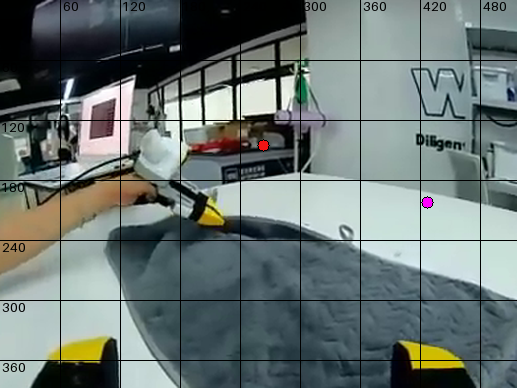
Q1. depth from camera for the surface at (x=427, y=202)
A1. It's roughly 722 mm from the lens.

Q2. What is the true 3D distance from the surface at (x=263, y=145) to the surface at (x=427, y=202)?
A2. The distance is about 2166 mm.

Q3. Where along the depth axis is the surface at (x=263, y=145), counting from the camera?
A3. The surface at (x=263, y=145) sits about 2783 mm away.

